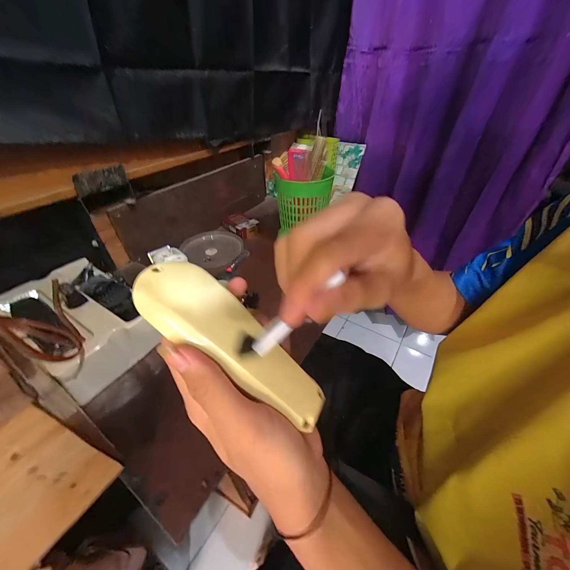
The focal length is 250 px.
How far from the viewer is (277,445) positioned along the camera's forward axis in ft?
0.414

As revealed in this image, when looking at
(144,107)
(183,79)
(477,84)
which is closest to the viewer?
(144,107)

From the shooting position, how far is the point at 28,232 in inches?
14.88

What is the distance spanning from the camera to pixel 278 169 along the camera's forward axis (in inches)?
17.66

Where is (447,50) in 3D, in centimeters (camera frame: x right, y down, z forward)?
(45.3, -65.5, 70.0)

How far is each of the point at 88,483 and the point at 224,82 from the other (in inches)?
25.03

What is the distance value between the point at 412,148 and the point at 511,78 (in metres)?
0.287

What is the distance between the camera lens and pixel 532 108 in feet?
2.330

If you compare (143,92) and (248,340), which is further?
(143,92)

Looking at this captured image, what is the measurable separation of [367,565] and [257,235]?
21.79 inches

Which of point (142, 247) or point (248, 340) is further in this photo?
point (142, 247)

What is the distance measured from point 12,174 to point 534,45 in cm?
108.0

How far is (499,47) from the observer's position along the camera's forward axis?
2.085 ft

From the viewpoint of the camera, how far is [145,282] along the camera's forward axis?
0.490 feet

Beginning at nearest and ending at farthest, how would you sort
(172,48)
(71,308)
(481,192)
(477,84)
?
(71,308)
(172,48)
(477,84)
(481,192)

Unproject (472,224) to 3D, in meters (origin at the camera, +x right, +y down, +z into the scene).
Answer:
(0.665, -0.215, 0.890)

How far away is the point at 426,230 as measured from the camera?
977 mm

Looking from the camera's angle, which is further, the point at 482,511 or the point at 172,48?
the point at 172,48

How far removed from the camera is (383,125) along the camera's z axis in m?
0.866

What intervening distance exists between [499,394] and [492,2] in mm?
920

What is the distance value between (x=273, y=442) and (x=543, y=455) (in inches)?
7.57

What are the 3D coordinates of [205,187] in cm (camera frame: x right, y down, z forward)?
(-17.7, -21.7, 55.6)

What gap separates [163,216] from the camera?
1.613 ft
